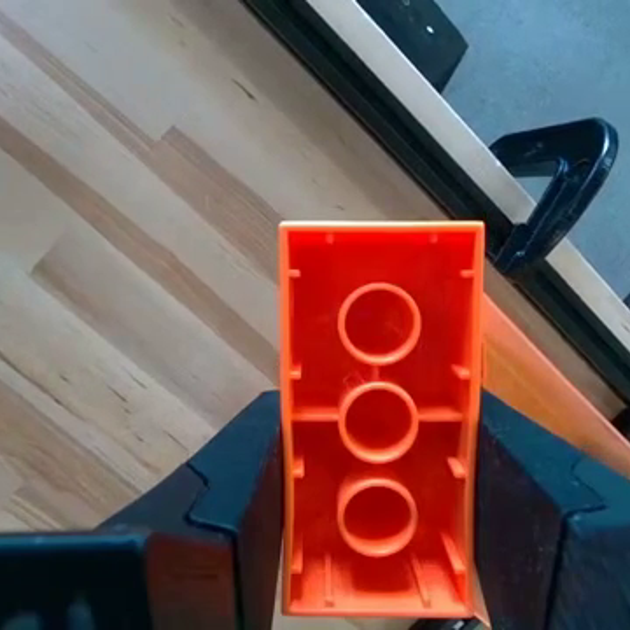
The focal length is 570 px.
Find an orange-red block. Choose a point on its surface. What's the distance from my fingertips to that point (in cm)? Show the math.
Where the fingertips would meet: pixel (368, 412), depth: about 10.9 cm
Orange-red block: pixel (380, 279), depth: about 9.0 cm
Ahead = object depth - fingertip depth = 9.0 - 10.9 = -1.9 cm
Right of the fingertips: about 0.0 cm
Down from the fingertips: about -2.4 cm
Distance = sqrt(ahead^2 + right^2 + down^2) = sqrt((-1.9)^2 + 0.0^2 + (-2.4)^2) = 3.1 cm
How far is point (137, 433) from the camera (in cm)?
33.7
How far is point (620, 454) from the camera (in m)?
0.309
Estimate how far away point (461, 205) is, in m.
0.323
